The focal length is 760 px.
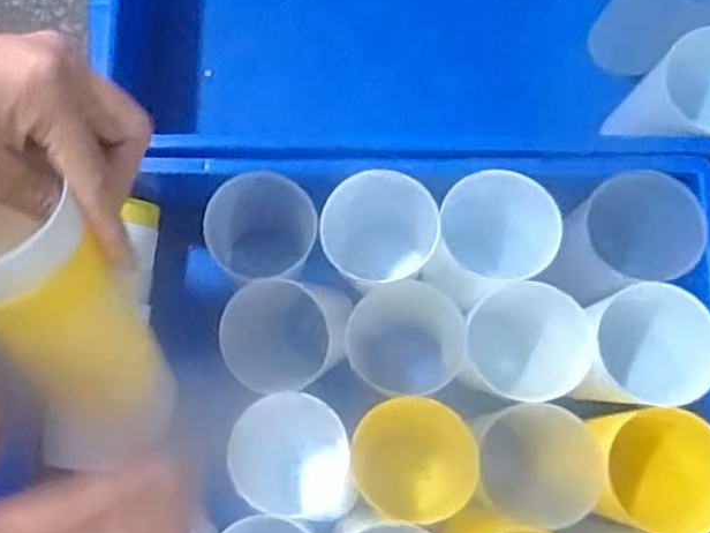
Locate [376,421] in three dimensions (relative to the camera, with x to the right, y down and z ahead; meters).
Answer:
(0.008, 0.099, 0.504)

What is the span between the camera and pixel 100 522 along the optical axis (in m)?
0.286

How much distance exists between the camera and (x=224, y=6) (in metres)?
0.563

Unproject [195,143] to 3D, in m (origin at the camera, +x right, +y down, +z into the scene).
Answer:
(-0.097, -0.072, 0.434)

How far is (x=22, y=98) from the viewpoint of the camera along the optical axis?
252mm

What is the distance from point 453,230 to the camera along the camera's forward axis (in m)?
0.483

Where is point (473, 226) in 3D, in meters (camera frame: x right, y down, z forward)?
(0.065, -0.025, 0.482)

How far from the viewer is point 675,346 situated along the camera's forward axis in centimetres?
47.1

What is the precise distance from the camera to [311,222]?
1.412 ft

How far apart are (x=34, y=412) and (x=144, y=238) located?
0.180 m

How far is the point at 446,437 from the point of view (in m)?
0.487

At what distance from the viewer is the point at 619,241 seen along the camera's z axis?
1.622 feet

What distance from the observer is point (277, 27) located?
57.5 centimetres
